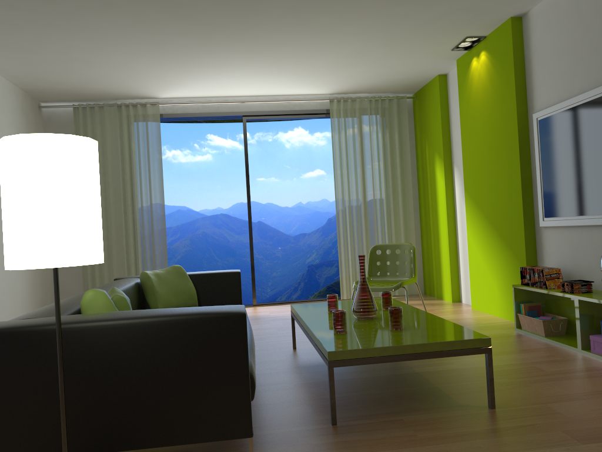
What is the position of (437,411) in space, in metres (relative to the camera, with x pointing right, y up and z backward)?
(0.66, -0.90, -2.54)

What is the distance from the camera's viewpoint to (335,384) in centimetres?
308

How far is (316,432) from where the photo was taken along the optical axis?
236cm

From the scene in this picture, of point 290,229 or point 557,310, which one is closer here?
point 557,310

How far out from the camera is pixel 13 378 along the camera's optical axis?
1860 mm

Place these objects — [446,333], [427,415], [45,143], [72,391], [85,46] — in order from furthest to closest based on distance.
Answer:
[85,46], [446,333], [427,415], [72,391], [45,143]

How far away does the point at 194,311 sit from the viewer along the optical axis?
200cm

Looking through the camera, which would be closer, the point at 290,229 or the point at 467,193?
the point at 467,193

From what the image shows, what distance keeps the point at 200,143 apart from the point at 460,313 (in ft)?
29.1

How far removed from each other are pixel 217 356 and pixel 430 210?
5.00 metres

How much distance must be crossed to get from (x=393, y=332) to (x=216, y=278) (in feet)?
6.19

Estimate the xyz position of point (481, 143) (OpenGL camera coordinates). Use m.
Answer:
(1.76, 0.80, -5.09)

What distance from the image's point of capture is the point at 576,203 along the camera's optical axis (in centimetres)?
383

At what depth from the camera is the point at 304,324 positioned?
326cm

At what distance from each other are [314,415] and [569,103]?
2.94 meters

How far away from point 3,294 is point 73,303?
3009mm

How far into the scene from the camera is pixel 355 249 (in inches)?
262

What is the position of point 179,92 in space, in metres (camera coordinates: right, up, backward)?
(-1.43, 1.57, -6.13)

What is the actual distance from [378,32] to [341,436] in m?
3.56

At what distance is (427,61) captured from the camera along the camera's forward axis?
5.52m

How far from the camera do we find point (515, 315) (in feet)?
14.0

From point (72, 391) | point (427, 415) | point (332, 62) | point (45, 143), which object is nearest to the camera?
point (45, 143)

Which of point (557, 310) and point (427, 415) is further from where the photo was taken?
point (557, 310)
